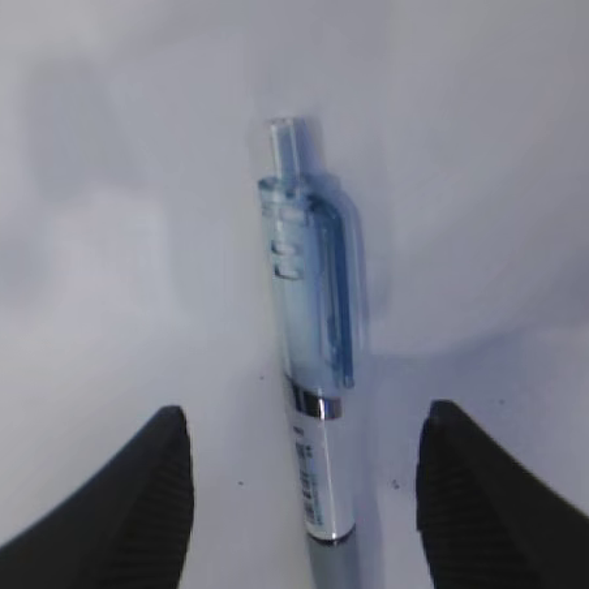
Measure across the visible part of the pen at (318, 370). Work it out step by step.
True size ≈ 1.5 cm
Edge pixels: (285, 375), (351, 367)
Apparent size = √((351 - 285)² + (375 - 367)²) = 66 px
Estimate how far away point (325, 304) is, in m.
0.131
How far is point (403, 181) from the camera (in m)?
0.129
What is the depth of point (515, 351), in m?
0.139
